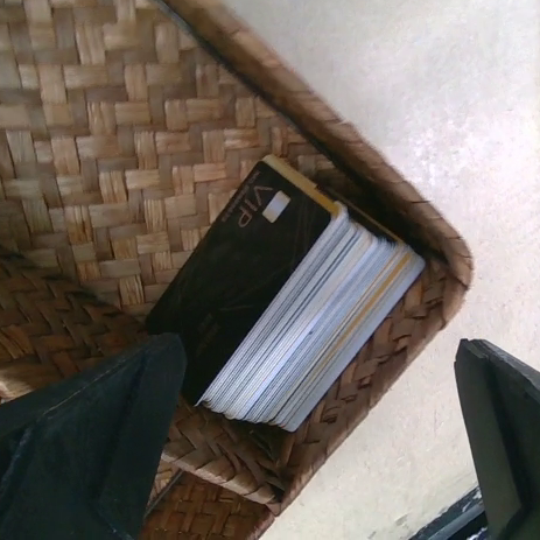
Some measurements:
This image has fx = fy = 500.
> Does hugging the right side of the frame give less or more clearance from the basket @ (63, 123) than hugging the left side?
more
> With 12 o'clock as straight ahead, which is closer to the direction of the basket @ (63, 123) for a viewer at the camera looking where it looks: 3 o'clock or 9 o'clock?
9 o'clock
